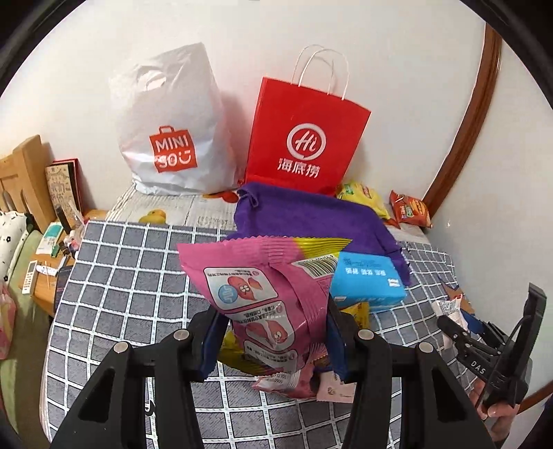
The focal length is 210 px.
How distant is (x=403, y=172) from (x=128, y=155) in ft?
2.577

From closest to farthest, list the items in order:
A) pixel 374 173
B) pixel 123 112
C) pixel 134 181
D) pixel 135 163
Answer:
1. pixel 123 112
2. pixel 135 163
3. pixel 134 181
4. pixel 374 173

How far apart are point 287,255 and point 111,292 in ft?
0.903

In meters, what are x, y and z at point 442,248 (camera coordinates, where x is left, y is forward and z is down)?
(-0.635, 0.608, 0.031)

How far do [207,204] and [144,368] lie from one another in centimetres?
39.4

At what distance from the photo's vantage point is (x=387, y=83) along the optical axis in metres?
0.386

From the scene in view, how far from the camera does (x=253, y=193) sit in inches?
17.30

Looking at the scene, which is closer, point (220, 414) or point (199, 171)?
point (220, 414)

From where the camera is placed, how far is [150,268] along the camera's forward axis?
0.920 ft

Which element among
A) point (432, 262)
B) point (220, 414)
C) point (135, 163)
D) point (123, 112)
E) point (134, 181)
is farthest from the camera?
point (432, 262)

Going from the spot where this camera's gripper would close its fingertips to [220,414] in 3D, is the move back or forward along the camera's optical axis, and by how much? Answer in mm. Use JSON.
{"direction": "forward", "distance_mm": 38}

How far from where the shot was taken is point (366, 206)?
20.41 inches

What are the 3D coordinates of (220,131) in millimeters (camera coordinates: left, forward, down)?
(101, 360, -209)

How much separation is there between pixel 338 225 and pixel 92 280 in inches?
19.71

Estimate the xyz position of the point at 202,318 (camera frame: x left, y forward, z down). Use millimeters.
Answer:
(31, 86, 35)

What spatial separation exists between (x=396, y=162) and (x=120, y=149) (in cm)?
75.8

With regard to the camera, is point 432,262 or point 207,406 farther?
point 432,262

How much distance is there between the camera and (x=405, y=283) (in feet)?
1.259

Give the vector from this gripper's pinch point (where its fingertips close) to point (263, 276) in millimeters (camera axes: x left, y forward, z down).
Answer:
(4, -35, -18)

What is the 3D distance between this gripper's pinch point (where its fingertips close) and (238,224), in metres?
0.246

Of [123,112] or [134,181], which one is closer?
[123,112]

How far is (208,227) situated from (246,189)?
11.9cm

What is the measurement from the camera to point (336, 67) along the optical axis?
0.366 meters

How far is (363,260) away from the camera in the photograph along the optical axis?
318 mm

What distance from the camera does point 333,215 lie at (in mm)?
497

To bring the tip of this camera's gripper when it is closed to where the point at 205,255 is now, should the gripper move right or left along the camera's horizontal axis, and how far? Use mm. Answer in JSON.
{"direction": "left", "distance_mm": 32}

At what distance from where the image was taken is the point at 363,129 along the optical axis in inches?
14.94
